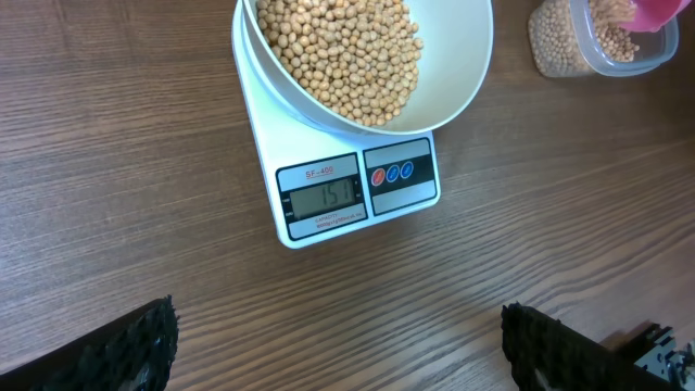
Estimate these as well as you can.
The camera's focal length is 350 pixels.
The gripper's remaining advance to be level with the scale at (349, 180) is 186 mm.
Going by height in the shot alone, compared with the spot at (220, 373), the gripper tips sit higher.
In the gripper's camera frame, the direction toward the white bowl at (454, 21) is up.
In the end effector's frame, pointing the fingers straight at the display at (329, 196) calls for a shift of 15 mm to the left and 48 mm down.
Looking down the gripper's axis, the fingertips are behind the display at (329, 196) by 175 mm.
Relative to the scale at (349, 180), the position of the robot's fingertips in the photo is lower.
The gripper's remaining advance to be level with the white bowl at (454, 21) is 218 mm.
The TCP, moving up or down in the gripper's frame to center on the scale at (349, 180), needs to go 40 mm down.
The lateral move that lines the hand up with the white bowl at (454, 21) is 78 mm to the right.
